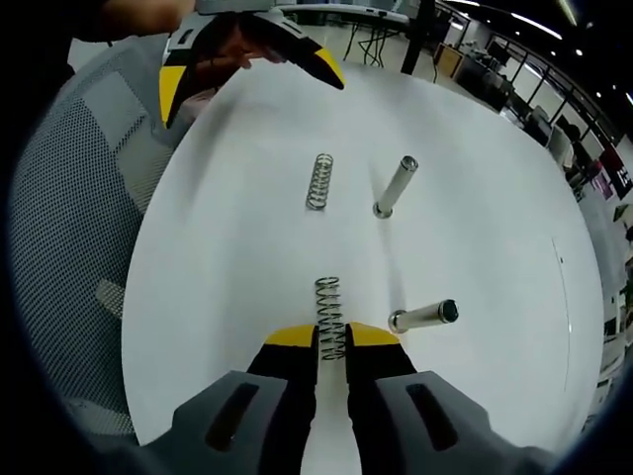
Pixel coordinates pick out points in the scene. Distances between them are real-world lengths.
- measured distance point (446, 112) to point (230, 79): 41.2 centimeters.
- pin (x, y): (424, 315)
